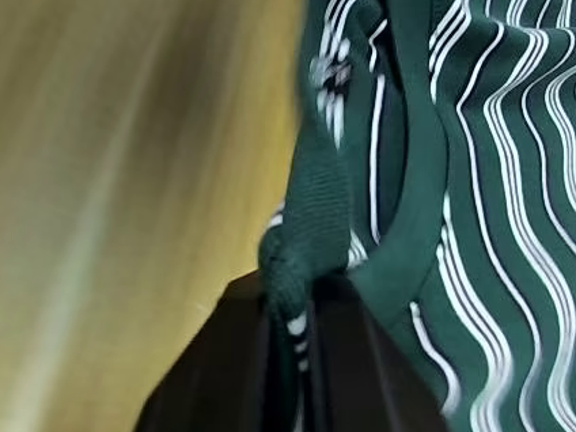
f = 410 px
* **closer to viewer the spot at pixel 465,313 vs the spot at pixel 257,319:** the spot at pixel 257,319
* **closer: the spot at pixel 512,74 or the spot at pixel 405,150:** the spot at pixel 405,150
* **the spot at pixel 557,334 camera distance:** 5.3 in
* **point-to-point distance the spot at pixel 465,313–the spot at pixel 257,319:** 3.1 in
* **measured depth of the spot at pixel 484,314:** 5.0 in
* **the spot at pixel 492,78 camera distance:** 6.4 in
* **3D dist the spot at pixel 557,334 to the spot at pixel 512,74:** 4.0 in
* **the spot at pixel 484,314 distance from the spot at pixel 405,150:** 2.3 in
